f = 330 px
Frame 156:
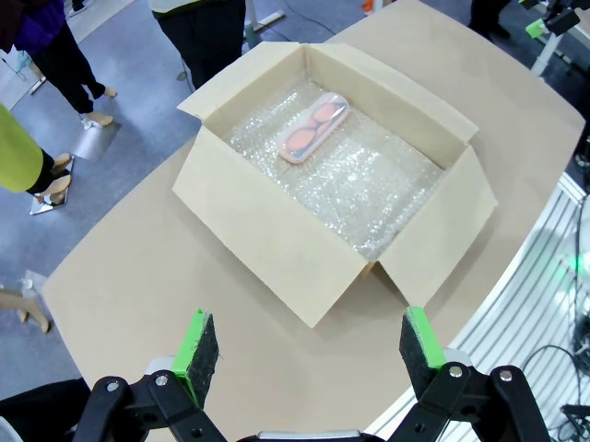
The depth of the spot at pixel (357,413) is 44 cm.
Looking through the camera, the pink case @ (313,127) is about 58 cm away.
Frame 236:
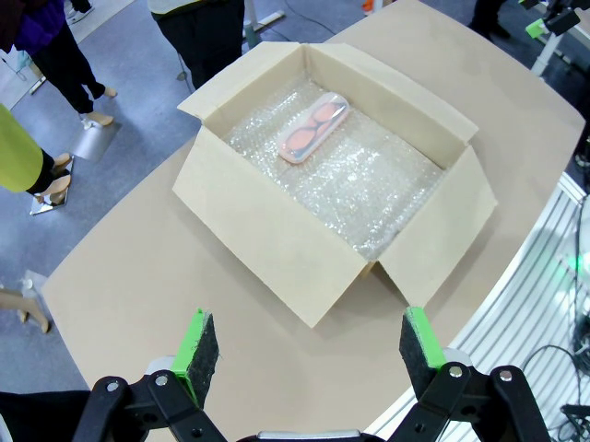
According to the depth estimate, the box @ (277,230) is 47 cm from the camera.
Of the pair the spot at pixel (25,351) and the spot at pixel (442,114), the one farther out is the spot at pixel (25,351).
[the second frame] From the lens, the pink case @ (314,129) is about 58 cm away.
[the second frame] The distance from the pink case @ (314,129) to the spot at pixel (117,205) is 41 cm.
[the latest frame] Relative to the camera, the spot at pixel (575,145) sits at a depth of 56 cm.
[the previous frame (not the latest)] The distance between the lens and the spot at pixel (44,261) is 156 cm.
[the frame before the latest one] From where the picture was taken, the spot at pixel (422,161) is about 56 cm away.
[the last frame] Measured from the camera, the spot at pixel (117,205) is 60 cm away.
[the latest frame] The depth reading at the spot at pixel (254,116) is 60 cm.
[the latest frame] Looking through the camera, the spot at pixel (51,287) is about 55 cm away.
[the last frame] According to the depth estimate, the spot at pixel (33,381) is 132 cm from the camera.
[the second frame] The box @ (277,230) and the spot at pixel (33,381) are 190 cm apart.
